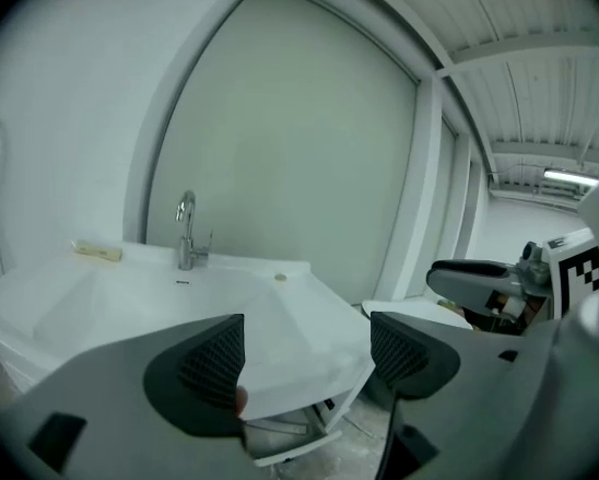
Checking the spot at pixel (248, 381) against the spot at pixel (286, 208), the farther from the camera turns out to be the spot at pixel (286, 208).
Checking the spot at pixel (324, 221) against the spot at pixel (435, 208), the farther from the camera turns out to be the spot at pixel (435, 208).
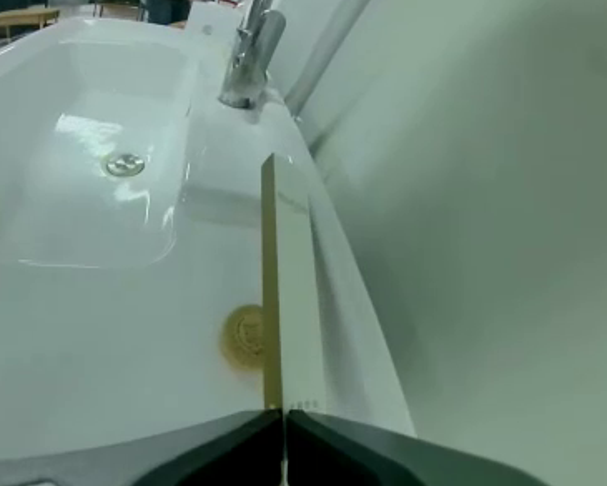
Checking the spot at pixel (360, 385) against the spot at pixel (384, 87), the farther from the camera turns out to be the spot at pixel (384, 87).
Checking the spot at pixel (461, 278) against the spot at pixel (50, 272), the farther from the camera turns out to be the spot at pixel (461, 278).
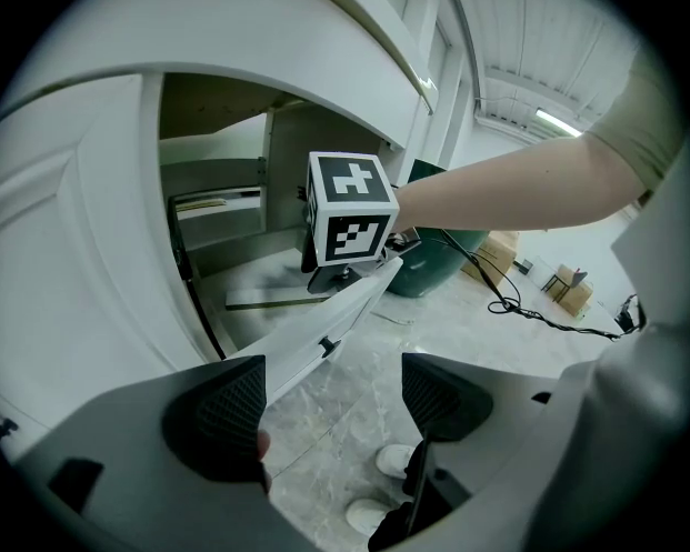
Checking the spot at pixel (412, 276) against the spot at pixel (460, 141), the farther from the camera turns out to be the spot at pixel (460, 141).
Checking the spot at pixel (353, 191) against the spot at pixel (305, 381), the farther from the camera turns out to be the spot at pixel (305, 381).
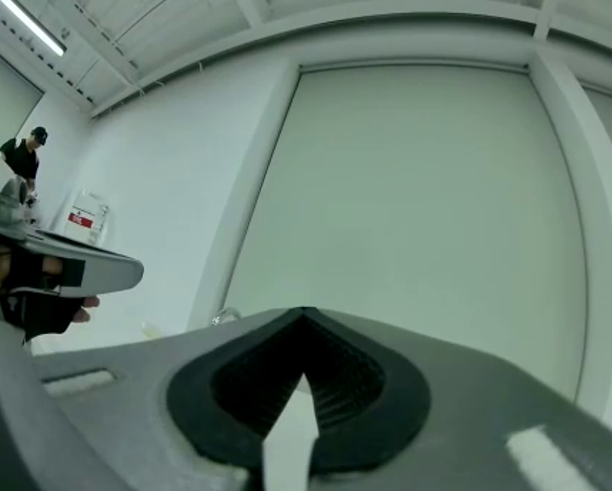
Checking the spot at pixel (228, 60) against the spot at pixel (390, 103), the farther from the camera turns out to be the spot at pixel (228, 60).
